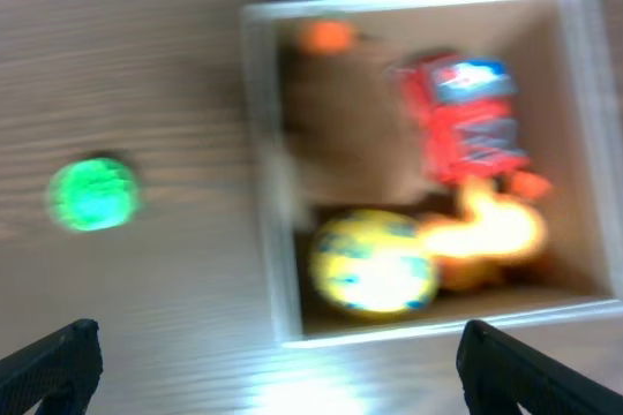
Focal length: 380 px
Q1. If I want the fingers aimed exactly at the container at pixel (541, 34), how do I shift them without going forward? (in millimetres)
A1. right: 170 mm and up: 68 mm

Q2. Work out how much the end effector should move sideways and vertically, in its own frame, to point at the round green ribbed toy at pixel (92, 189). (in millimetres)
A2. left: 130 mm and down: 34 mm

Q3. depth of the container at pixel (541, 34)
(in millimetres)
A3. 235 mm

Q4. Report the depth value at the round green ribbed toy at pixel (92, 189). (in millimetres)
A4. 269 mm

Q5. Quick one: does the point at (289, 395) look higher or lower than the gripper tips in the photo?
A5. lower

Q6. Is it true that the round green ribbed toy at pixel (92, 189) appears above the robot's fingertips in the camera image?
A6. yes

